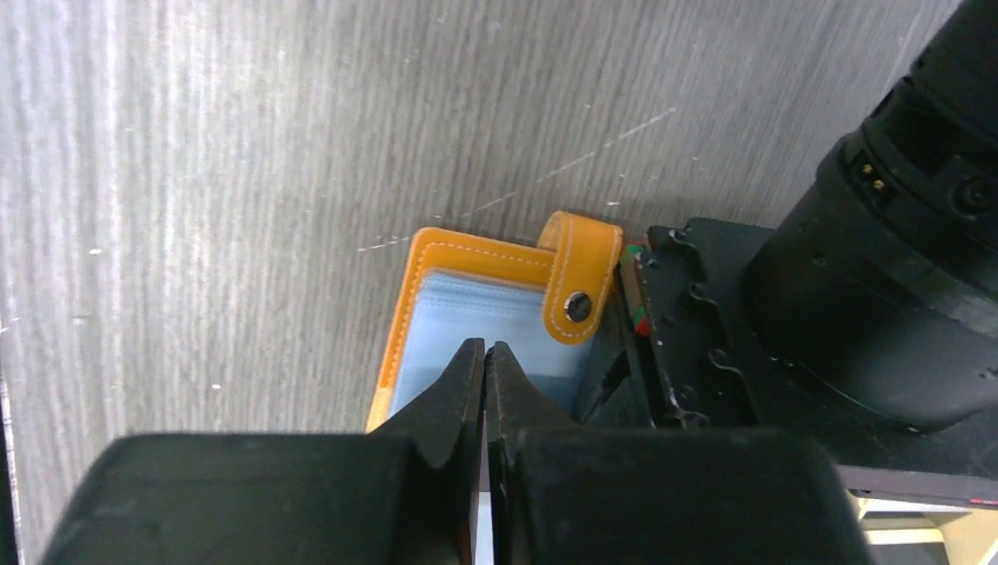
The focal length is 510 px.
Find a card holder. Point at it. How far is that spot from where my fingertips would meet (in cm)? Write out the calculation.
Where the fingertips would meet: pixel (482, 350), depth ≈ 14.9 cm
Card holder: pixel (490, 288), depth ≈ 15.5 cm
Ahead = object depth - fingertip depth = 15.5 - 14.9 = 0.6 cm
Right of the fingertips ≈ 0.2 cm
Down from the fingertips ≈ -1.8 cm
Distance = √(ahead² + right² + down²) = √(0.6² + 0.2² + (-1.8)²) = 1.9 cm
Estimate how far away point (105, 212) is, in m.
0.138
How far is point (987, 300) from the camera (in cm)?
8.3
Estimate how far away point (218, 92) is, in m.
0.132
